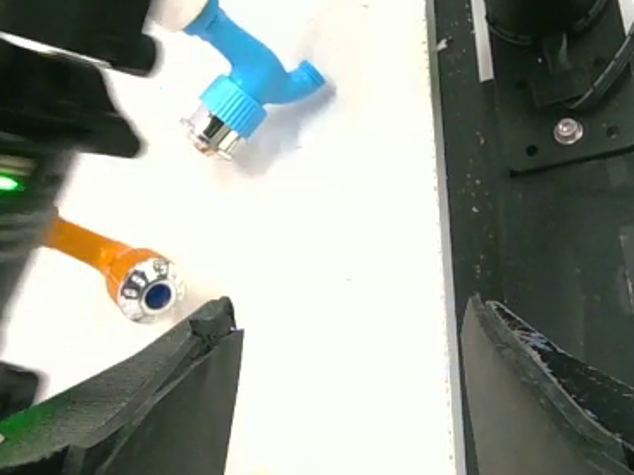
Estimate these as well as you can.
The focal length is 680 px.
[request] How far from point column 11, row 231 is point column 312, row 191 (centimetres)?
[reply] About 27 centimetres
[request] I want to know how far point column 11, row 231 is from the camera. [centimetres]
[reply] About 15 centimetres
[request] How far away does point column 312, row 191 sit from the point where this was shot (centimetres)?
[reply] About 41 centimetres
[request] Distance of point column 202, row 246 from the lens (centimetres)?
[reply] About 44 centimetres
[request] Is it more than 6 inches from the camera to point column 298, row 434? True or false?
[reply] True
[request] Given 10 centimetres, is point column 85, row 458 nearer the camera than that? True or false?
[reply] True
